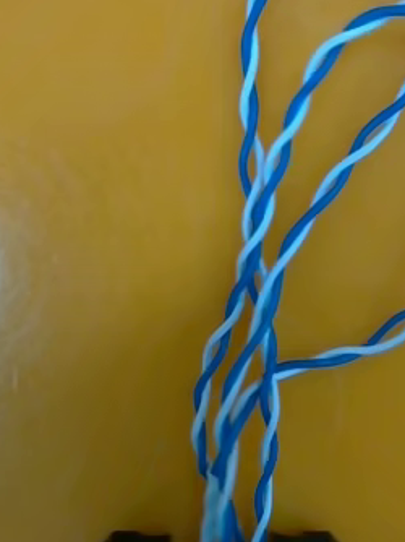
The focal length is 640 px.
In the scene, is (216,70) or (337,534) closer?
(216,70)

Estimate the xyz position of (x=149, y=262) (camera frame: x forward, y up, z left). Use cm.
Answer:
(8.9, 0.1, 0.7)

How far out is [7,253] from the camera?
90mm

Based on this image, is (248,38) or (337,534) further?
(337,534)

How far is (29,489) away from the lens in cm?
10.1

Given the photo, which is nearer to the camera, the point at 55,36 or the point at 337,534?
the point at 55,36

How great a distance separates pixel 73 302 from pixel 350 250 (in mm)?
39

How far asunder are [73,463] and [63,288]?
28 mm

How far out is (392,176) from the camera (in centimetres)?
8.4

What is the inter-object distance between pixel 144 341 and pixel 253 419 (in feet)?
0.06

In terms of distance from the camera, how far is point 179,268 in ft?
0.29

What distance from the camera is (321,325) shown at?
91 millimetres

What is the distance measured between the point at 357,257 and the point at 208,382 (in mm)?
28

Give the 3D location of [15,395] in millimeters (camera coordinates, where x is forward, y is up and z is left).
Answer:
(97, -18, 28)

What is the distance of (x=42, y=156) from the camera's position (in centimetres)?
8.5

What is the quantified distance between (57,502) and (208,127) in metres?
0.06

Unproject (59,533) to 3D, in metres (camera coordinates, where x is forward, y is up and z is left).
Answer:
(0.104, -0.041, 0.023)

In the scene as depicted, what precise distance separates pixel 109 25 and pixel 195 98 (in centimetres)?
1.4

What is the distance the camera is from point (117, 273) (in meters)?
0.09

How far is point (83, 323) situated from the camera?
0.09 meters

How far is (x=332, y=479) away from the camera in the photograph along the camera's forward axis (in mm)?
98
